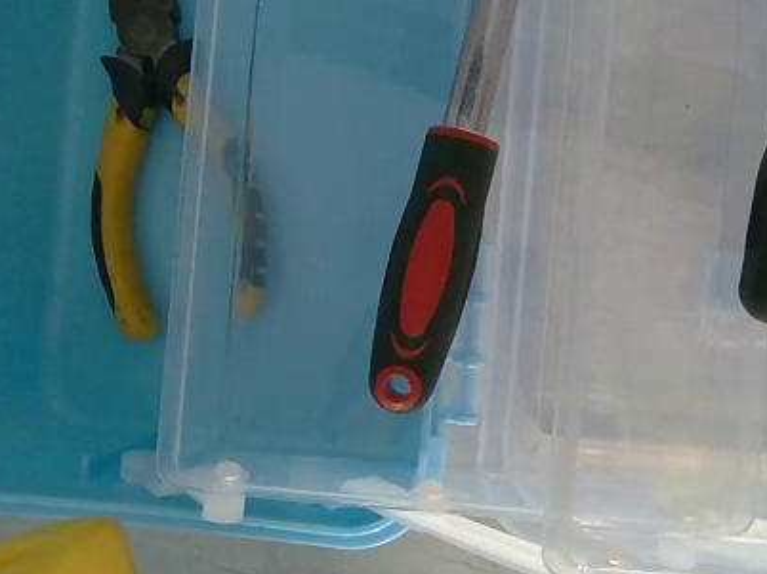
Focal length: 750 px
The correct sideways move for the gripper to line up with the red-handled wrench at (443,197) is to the left.
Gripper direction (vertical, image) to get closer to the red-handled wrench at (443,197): up.
